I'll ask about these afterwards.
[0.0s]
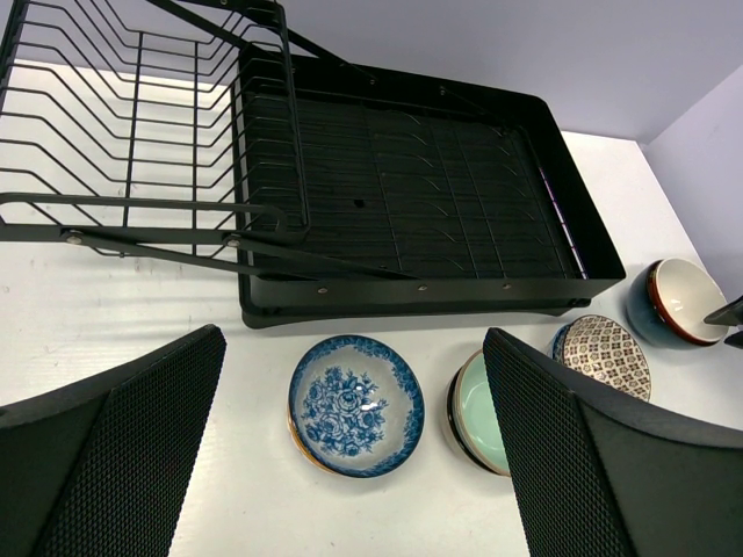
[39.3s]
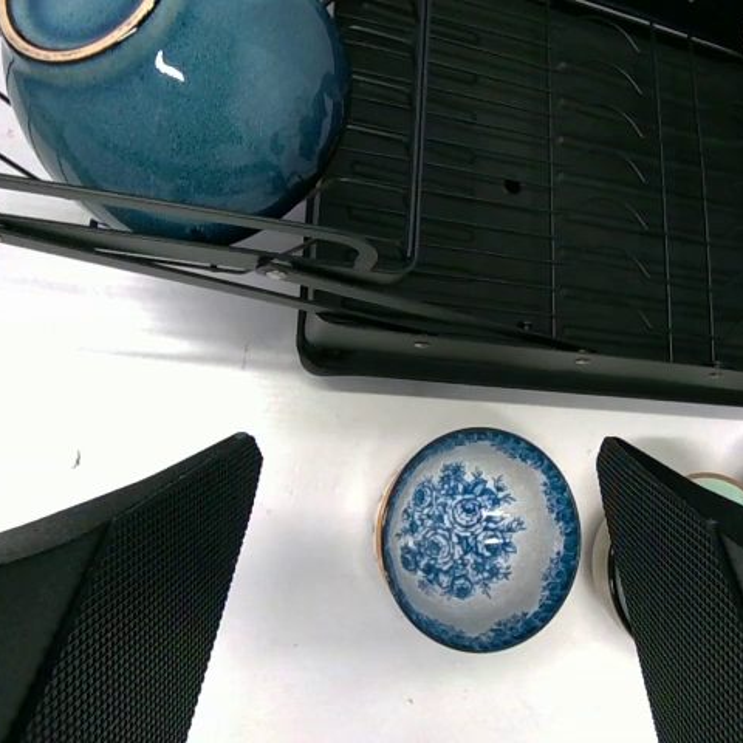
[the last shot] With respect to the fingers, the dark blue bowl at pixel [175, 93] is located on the left.
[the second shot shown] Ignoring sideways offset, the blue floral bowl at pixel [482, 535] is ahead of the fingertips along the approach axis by 8 centimeters.
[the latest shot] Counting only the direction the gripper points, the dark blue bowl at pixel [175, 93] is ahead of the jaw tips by 10 centimeters.
